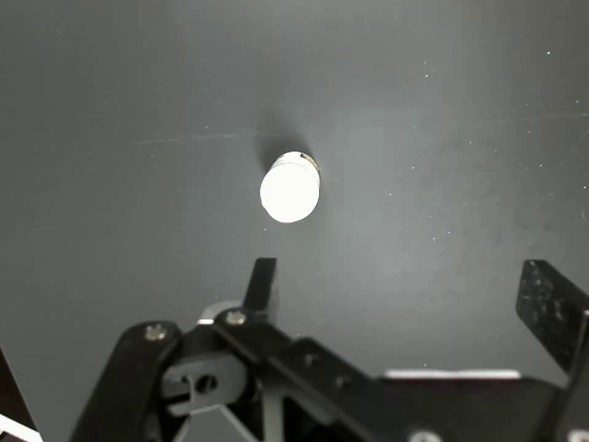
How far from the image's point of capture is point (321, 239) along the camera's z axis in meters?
0.532

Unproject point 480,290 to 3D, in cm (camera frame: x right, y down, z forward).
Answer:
(22.8, 8.5, 53.9)

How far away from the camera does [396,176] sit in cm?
49.9

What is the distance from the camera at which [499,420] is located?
0.269 feet

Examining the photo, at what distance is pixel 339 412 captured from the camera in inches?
3.04

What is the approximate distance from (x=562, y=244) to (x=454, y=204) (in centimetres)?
13.9

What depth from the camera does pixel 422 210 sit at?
0.510 meters

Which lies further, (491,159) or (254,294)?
(491,159)

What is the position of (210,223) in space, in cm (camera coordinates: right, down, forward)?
(-9.8, 0.3, 53.5)

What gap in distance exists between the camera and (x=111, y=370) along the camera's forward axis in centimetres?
9.5

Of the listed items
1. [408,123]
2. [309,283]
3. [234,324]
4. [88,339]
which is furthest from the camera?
[88,339]

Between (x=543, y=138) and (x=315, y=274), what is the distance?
29.7 centimetres

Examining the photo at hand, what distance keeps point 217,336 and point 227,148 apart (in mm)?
411

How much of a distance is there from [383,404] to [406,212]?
0.453 meters

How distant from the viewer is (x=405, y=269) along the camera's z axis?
0.537 m

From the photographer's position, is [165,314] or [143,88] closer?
[143,88]

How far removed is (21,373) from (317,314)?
0.416 metres

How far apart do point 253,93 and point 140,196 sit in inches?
7.05

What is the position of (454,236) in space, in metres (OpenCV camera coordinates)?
(0.187, 0.018, 0.518)

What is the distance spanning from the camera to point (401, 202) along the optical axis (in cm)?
50.9

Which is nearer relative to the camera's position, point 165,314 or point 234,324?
point 234,324

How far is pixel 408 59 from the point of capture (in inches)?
18.07

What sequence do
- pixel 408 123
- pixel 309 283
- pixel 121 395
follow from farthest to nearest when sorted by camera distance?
pixel 309 283
pixel 408 123
pixel 121 395
